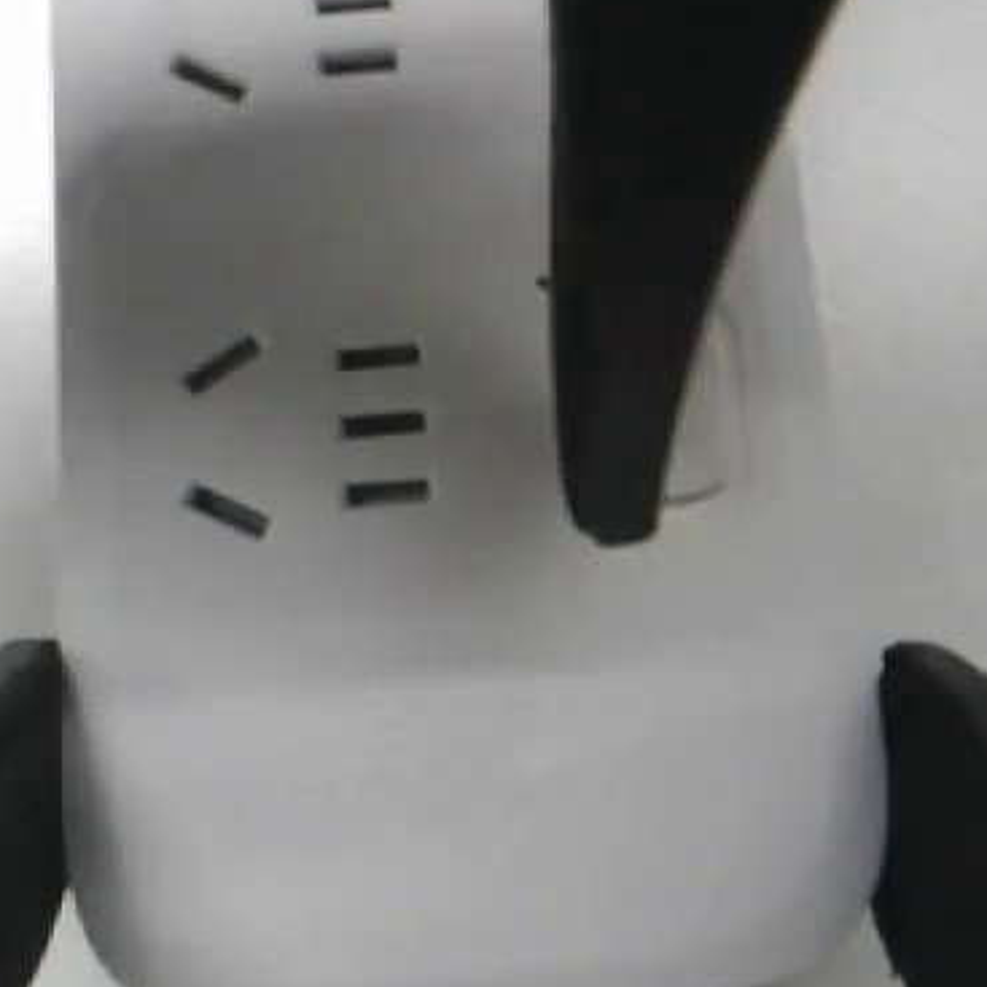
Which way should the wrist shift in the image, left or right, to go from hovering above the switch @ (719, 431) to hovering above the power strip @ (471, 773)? left
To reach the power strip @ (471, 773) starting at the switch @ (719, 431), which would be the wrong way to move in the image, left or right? right
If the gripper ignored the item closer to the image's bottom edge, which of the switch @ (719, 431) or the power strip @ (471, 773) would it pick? the switch
